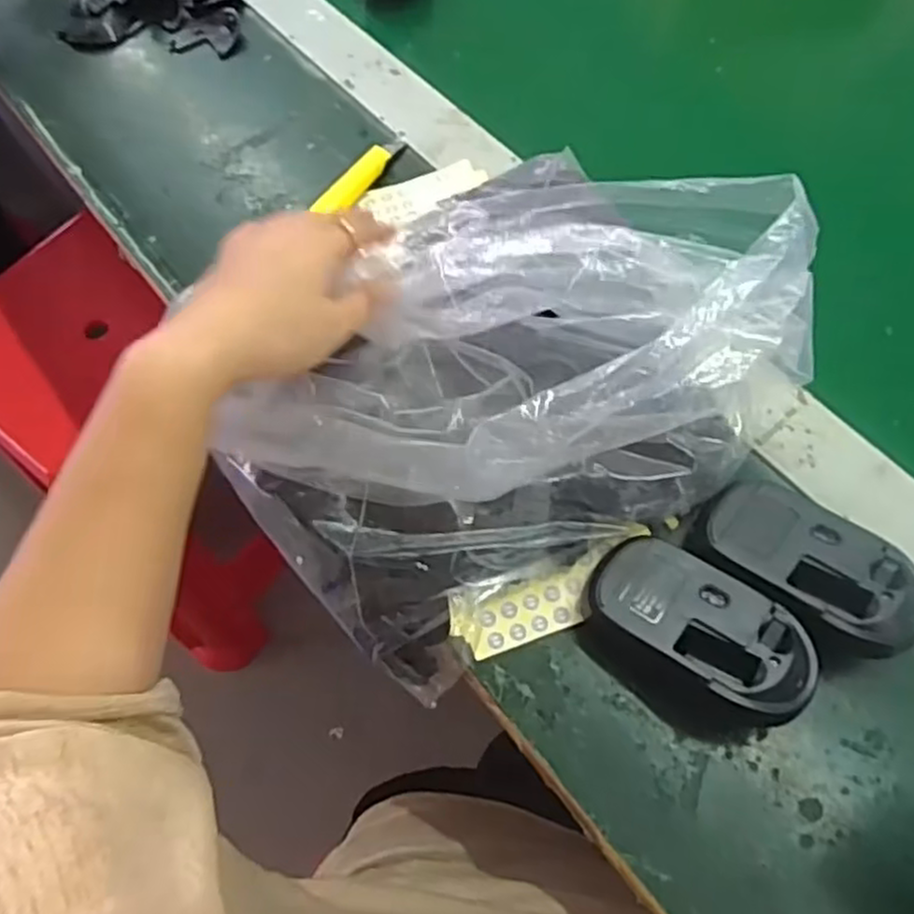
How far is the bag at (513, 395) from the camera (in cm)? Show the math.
Endpoints: (285, 558), (798, 179)
Physical span ≈ 31.6 cm
Span in the image = √((798 − 285)² + (558 − 179)²) = 638 px
Focal length ≈ 750 px
Depth = focal length × physical span ÷ span in the image = 750 × 31.6 ÷ 638 = 37.1 cm
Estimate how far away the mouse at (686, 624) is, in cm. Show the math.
Endpoints: (591, 575), (806, 707)
Physical span ≈ 11.7 cm
Span in the image = √((806 − 591)² + (707 − 575)²) = 252 px
Depth = focal length × physical span ÷ span in the image = 750 × 11.7 ÷ 252 = 34.8 cm
